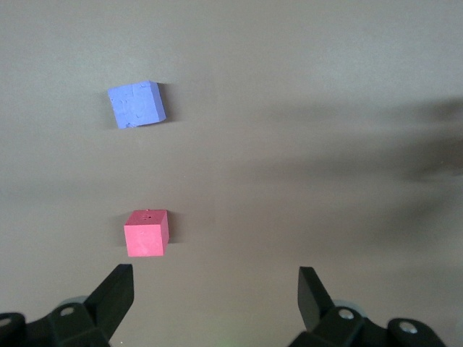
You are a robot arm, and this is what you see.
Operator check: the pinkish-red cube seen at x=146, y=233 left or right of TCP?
Hmm, left.
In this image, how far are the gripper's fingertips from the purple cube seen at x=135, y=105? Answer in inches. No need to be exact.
Roughly 13 in.
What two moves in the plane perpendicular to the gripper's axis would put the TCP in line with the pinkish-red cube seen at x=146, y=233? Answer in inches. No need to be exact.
It's 5 in to the left and 2 in down.
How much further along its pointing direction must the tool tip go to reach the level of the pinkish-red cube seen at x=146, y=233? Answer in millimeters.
I'd say 294 mm.
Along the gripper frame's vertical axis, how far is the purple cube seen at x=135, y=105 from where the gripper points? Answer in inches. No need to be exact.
For the arm to point straight at the purple cube seen at x=135, y=105, its up/down shift in the tool frame is 6 in up.
